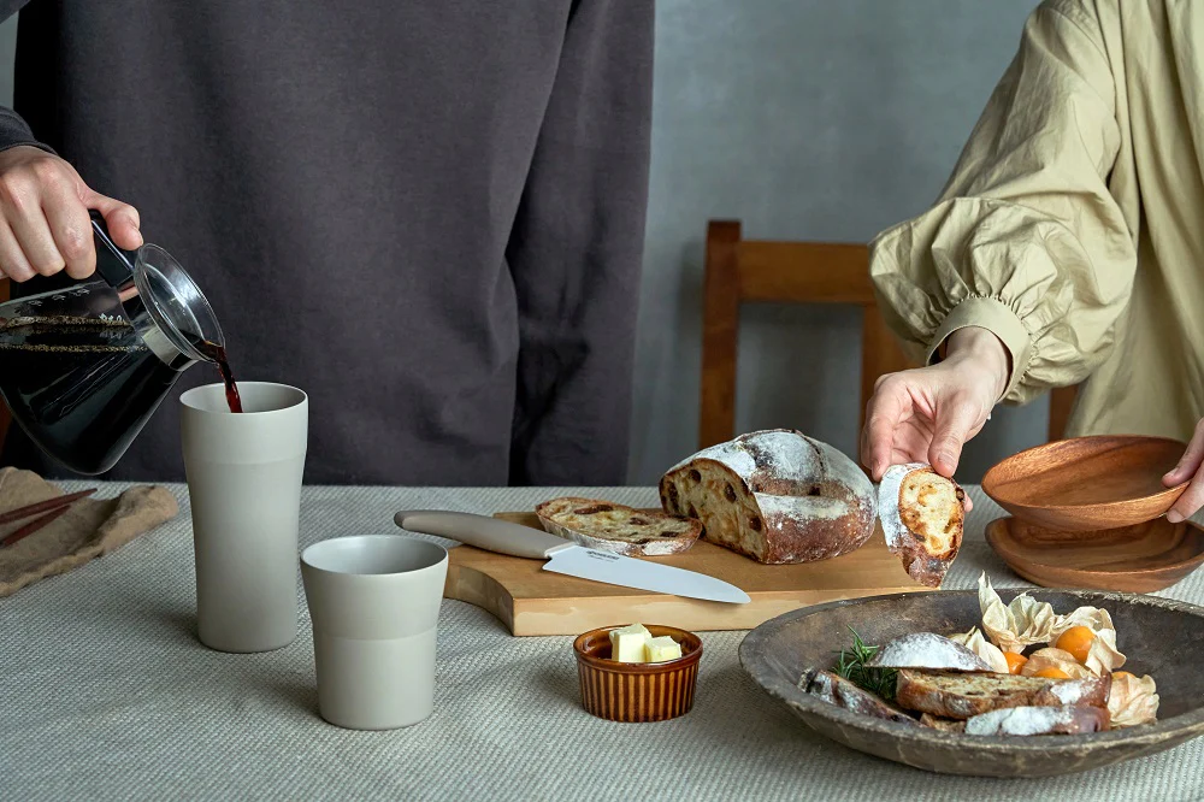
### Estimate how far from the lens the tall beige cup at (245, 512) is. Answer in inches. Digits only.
43.9

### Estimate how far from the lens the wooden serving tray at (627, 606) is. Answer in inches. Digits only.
46.4

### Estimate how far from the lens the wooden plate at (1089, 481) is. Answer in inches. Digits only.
54.2

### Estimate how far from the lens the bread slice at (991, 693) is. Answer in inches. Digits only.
38.9

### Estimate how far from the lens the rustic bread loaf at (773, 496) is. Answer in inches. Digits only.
49.8

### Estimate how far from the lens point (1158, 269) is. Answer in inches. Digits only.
66.5

